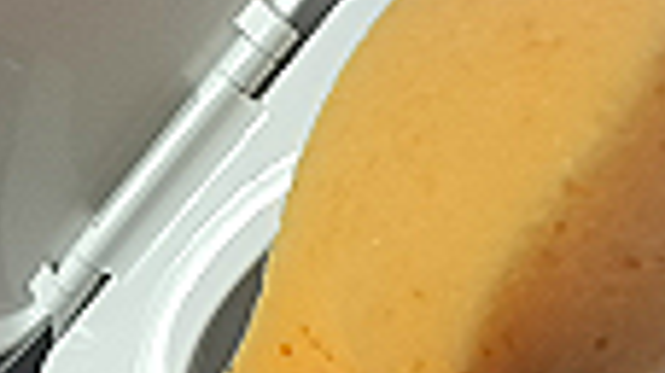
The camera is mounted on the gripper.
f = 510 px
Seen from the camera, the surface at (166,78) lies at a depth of 26.8 cm.
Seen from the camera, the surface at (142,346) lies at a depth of 27.7 cm.
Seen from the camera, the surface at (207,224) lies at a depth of 27.3 cm.
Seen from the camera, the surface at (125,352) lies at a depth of 28.0 cm.
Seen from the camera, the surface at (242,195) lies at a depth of 26.9 cm.
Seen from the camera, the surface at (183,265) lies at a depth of 27.4 cm.
